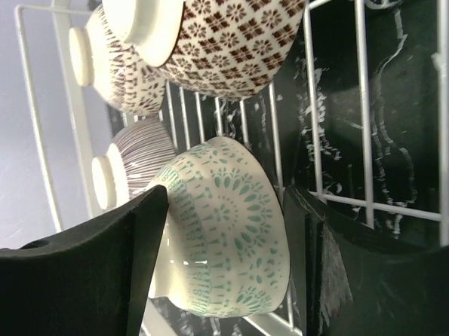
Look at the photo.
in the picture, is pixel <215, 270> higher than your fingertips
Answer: no
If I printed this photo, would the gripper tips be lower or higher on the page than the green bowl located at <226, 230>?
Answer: higher
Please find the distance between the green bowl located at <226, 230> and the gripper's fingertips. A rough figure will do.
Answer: 20mm
